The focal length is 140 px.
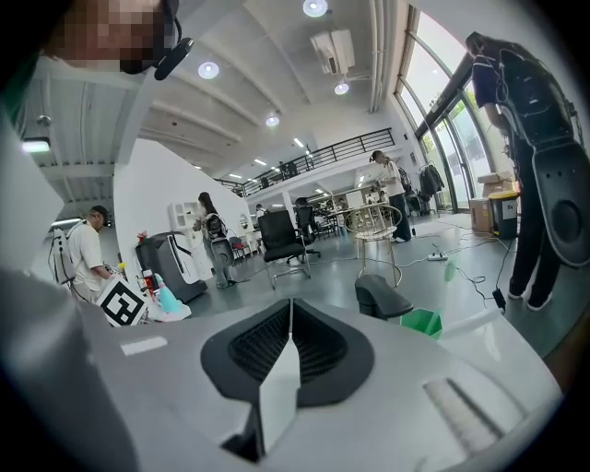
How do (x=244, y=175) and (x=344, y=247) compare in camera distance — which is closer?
(x=344, y=247)

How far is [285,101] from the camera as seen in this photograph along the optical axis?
4.366 metres

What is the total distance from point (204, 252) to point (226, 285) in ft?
3.896

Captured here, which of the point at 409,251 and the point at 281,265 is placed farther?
the point at 281,265

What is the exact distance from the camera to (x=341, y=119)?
4.463 m

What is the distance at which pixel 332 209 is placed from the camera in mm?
5198

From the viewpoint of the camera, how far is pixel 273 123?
429.1 cm

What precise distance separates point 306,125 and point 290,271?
5882 millimetres

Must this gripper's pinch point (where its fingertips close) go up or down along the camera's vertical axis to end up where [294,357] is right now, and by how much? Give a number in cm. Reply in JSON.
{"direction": "down", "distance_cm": 66.7}

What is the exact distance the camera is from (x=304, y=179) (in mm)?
5382

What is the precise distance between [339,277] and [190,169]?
4148mm

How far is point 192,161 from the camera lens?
18.908 feet

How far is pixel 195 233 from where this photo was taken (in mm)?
2851

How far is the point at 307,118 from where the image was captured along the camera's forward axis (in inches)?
192.74

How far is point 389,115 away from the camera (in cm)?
351.5

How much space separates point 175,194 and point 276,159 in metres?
5.875

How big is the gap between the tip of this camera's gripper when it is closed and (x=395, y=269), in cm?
160.5

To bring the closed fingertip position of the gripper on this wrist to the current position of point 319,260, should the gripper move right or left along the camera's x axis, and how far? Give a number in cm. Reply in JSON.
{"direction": "right", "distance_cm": 45.7}

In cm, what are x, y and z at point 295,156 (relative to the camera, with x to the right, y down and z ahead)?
(17.2, -414.1, 714.4)

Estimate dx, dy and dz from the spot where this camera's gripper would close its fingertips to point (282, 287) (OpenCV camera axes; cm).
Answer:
(-11.2, 62.8, 150.9)

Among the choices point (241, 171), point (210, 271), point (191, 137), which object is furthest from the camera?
point (241, 171)

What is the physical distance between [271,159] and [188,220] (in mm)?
5853

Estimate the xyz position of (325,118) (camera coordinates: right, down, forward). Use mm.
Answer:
(1362, -4580, 4662)

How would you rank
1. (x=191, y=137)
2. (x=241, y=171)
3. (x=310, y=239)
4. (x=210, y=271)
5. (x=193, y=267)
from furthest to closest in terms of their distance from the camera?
1. (x=241, y=171)
2. (x=191, y=137)
3. (x=210, y=271)
4. (x=310, y=239)
5. (x=193, y=267)

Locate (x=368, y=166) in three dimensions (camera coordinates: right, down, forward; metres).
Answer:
(2.863, -2.443, 4.591)

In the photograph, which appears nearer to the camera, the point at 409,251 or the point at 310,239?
the point at 409,251

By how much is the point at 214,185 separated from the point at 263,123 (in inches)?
165.51
